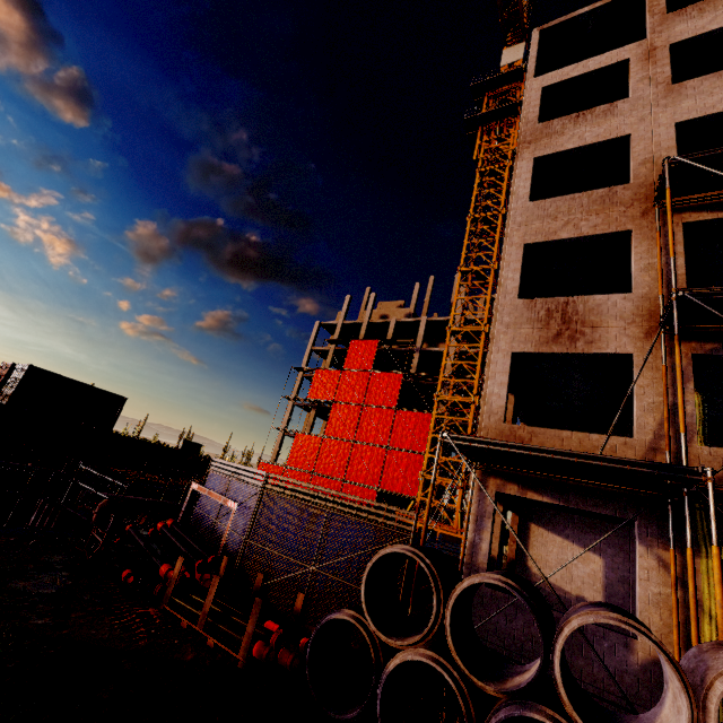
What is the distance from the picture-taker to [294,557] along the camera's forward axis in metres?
7.67

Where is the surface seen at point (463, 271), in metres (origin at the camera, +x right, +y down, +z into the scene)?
(7.64, -6.71, 27.02)

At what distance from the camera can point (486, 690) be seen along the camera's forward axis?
4262 millimetres

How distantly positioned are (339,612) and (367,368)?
35.6m

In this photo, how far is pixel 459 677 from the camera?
4309 mm

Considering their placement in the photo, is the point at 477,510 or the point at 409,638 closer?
the point at 409,638

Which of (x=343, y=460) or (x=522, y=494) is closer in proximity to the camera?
(x=522, y=494)

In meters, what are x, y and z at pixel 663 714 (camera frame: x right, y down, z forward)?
(3.34, 3.90, 3.99)

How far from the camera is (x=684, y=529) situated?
24.2ft

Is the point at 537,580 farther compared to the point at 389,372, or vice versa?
the point at 389,372

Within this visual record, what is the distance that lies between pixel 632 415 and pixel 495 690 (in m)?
13.5

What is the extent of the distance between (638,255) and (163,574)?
46.7 ft

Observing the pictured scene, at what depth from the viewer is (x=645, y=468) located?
5551 mm

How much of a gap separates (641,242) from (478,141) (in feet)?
85.1

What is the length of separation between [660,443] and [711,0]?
1601 cm

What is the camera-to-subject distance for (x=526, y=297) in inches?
609

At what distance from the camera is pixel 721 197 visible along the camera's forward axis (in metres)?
9.48

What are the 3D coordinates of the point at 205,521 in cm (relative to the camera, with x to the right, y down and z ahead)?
(-453, 463, 1047)

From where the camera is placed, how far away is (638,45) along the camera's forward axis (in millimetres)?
13258

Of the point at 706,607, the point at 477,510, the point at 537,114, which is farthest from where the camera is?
the point at 537,114

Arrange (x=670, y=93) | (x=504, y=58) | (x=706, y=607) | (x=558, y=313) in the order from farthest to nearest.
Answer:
(x=504, y=58), (x=670, y=93), (x=558, y=313), (x=706, y=607)

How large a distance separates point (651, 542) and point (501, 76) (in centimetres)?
3810

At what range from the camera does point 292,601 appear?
7289 mm
